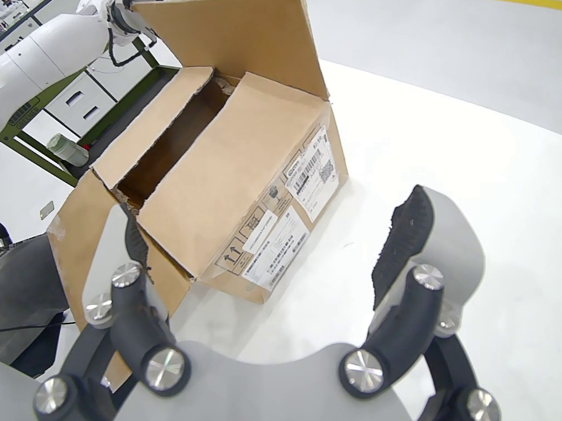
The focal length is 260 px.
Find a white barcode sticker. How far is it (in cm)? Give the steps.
Position in the image: (283, 242)
Edge pixels: (255, 283), (300, 218)
Size in the image = √((300 - 255)² + (283 - 218)²) = 79 px
Real size ≈ 10.0 cm
Distance from the camera = focal length · real size / size in the image = 260 · 10.0 / 79 = 32.9 cm
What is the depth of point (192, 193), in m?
0.289
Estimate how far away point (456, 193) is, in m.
0.341
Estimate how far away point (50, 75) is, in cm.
43.5
